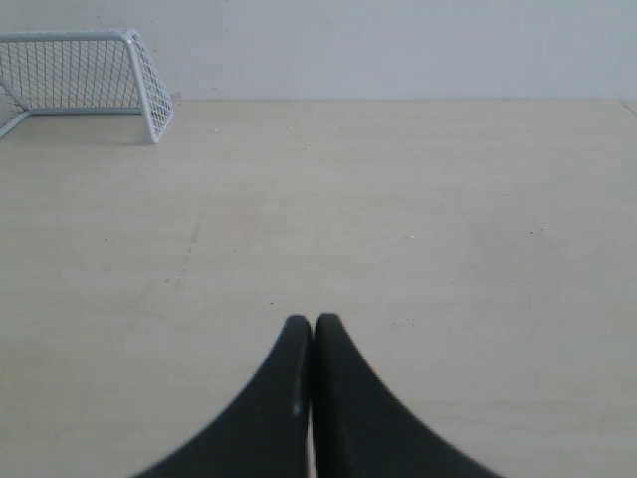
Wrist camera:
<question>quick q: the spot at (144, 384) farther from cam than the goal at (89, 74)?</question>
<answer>No.</answer>
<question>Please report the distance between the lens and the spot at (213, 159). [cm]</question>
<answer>Approximately 55.1 centimetres.</answer>
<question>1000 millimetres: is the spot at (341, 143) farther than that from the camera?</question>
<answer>No.</answer>
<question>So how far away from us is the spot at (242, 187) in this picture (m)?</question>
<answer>Depth: 0.502 metres.</answer>
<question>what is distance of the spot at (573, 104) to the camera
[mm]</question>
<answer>I'd say 652 millimetres.</answer>
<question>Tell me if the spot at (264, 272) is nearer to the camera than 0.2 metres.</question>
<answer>No.</answer>
